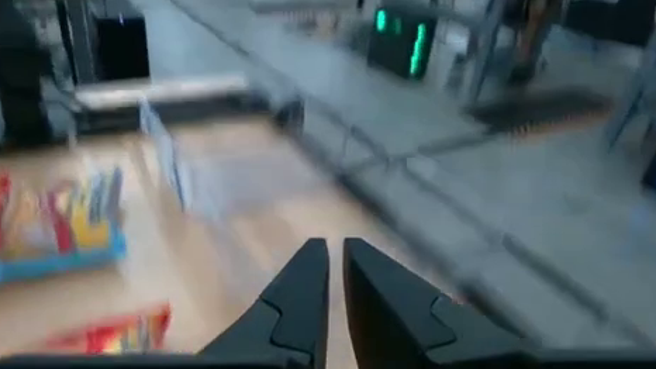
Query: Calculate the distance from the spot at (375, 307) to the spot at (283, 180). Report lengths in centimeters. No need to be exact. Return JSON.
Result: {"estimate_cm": 56}
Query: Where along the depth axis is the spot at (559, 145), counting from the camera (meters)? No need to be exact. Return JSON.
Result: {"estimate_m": 2.85}
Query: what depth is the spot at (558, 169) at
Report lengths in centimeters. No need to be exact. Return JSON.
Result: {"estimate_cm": 258}
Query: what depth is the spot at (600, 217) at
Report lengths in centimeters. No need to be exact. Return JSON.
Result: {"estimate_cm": 222}
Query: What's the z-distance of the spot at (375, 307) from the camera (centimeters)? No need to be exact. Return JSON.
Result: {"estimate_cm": 8}
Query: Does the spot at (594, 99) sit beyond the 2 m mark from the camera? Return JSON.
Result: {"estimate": true}
